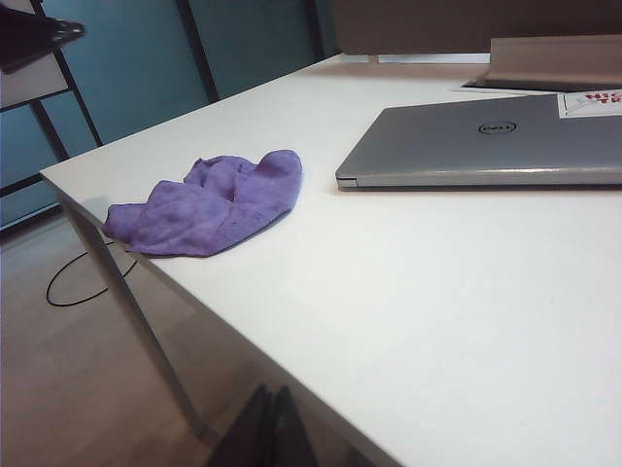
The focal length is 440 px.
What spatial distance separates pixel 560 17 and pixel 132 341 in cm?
147.0

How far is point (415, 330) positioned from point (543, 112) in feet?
1.189

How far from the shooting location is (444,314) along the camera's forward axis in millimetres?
303

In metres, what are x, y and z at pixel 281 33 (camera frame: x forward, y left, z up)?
(3.422, 0.272, 1.529)

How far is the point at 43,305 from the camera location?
1.813 metres

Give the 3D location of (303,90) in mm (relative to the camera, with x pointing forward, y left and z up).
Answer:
(937, 27, 299)

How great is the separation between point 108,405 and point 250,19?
2804 mm

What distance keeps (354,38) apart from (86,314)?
140.1 centimetres

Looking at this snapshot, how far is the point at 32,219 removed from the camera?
8.358 feet

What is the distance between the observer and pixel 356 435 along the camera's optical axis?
9.70 inches

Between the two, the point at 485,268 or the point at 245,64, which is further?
the point at 245,64

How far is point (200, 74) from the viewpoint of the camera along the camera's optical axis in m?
3.027

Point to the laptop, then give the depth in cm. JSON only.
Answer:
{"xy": [486, 141], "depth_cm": 48.3}

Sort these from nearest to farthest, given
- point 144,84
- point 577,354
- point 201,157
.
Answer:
point 577,354 → point 201,157 → point 144,84

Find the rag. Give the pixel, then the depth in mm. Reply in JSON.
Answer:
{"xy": [210, 204], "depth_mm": 482}

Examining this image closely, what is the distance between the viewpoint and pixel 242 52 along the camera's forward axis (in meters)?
3.223

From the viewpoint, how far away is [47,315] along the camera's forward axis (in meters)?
1.745

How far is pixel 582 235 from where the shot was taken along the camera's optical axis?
34.5cm

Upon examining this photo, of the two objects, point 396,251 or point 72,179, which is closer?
point 396,251

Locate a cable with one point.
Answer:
(76, 303)
